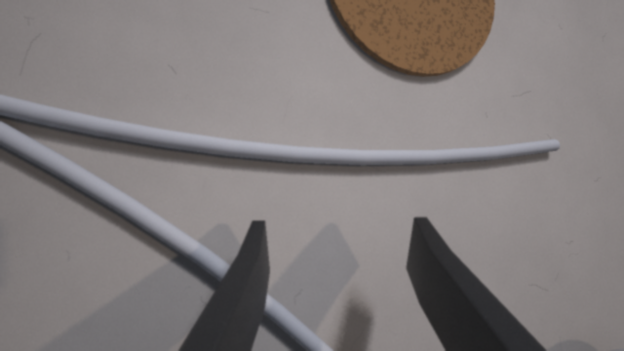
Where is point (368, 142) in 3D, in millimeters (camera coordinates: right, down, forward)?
(25, -15, 151)

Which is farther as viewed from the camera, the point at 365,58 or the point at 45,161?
the point at 365,58

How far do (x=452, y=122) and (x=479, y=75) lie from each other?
3.2cm

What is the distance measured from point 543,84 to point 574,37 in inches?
1.65

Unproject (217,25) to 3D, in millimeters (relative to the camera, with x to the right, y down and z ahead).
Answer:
(-38, -61, 137)

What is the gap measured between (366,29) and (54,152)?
0.132m

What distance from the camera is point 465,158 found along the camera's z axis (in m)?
0.159

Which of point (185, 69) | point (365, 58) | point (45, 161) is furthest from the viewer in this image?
point (365, 58)

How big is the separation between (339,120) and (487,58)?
3.65 inches

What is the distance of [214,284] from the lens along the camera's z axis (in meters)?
0.127

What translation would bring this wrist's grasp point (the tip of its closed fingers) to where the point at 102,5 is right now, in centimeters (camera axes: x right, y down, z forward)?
(-8.8, -8.9, 0.4)

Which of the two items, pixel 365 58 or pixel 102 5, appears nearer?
pixel 102 5

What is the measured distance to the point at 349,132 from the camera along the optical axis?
0.490 ft

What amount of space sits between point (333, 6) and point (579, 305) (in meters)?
0.200

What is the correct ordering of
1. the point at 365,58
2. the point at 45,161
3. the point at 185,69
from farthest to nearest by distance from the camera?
the point at 365,58 → the point at 185,69 → the point at 45,161

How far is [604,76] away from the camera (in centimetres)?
20.2

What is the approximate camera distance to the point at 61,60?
0.119 m

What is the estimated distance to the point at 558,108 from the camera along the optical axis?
0.618 feet

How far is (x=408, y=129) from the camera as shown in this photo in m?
0.158

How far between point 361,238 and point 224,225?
5.8cm

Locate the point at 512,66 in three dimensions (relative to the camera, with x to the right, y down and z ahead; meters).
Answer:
(0.109, -0.059, 0.181)

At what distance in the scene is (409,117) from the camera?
0.523 feet

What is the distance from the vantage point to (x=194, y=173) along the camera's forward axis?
0.128m

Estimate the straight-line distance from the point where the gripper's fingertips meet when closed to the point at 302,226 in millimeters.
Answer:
23
